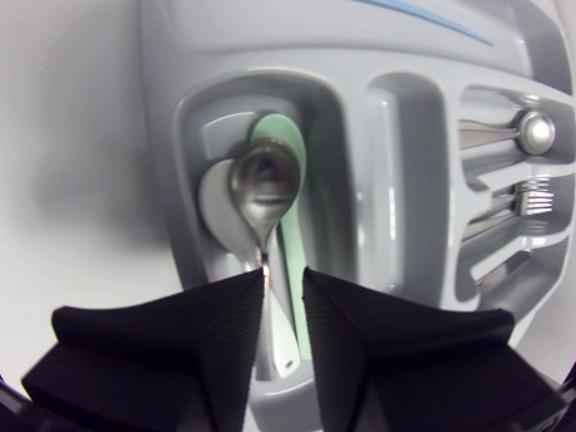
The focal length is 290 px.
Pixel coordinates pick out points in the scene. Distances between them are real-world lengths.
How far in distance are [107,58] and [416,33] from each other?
174mm

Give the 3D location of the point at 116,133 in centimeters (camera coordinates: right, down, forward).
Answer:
(-7.5, -3.5, 10.4)

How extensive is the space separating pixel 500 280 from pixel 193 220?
0.936 feet

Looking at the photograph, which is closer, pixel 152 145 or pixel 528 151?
pixel 152 145

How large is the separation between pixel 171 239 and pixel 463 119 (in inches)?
7.45

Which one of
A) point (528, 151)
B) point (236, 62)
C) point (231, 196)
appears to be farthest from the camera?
point (528, 151)

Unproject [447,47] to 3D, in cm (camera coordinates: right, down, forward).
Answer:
(11.1, -11.5, 15.0)

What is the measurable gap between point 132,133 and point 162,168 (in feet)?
0.13

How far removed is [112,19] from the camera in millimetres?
89

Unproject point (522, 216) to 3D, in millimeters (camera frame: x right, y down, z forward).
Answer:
(235, 5, 215)

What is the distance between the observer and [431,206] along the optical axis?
12.5 centimetres

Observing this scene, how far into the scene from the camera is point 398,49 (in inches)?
5.43

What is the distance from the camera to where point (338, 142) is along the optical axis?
0.331ft

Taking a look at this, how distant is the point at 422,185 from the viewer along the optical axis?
0.13m

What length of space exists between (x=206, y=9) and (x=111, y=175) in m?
0.09

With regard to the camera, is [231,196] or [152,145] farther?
[231,196]

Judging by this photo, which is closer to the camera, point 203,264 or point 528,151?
point 203,264

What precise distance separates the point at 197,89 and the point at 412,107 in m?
0.09

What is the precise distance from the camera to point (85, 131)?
0.324 ft

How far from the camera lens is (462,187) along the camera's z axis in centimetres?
11.5

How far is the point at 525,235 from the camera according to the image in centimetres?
19.0

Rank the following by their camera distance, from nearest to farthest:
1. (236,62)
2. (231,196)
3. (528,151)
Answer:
(236,62) → (231,196) → (528,151)

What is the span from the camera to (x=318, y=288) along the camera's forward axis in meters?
0.08
